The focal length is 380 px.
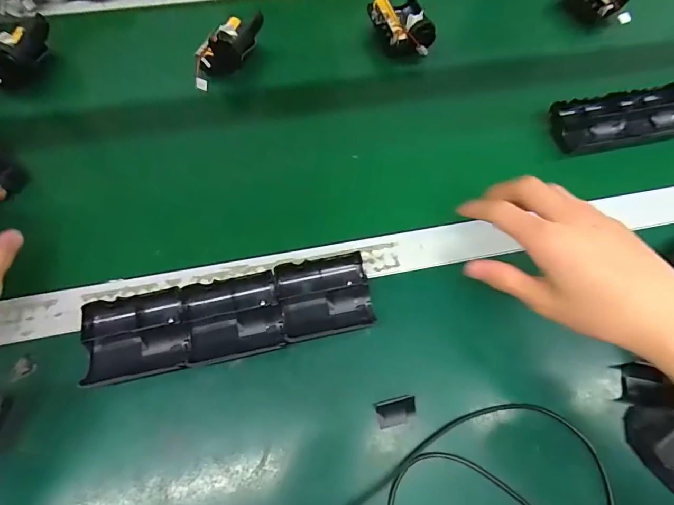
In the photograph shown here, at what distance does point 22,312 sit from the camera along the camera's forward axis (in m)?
0.334

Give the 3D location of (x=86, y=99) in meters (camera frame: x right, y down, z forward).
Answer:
(-0.353, -0.215, 0.538)

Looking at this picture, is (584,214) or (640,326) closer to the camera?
(640,326)

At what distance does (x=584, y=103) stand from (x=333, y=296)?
375mm

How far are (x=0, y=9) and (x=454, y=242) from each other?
0.638 metres

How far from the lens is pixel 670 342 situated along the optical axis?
0.216m

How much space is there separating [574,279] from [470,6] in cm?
92.8

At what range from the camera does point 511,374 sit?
0.336 meters

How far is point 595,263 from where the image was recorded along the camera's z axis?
0.234 metres

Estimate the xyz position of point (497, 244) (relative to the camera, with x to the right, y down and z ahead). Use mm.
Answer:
(150, -7, 357)

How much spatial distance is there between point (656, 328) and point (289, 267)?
0.254 metres

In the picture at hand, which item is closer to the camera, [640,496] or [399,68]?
[640,496]

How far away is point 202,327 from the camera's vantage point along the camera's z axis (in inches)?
12.72

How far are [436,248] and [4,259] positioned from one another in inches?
14.29

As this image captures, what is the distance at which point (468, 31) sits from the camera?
3.143ft

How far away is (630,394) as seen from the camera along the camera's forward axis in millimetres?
321

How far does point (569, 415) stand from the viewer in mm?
326

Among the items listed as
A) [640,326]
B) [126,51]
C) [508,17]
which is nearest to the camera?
[640,326]

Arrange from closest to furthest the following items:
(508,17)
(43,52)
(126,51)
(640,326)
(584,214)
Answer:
(640,326), (584,214), (43,52), (126,51), (508,17)

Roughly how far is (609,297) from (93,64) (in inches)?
25.72

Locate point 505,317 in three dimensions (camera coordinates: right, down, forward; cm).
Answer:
(15.2, 5.9, 34.3)

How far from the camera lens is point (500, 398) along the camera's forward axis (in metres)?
0.333

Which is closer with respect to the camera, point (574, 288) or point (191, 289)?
point (574, 288)
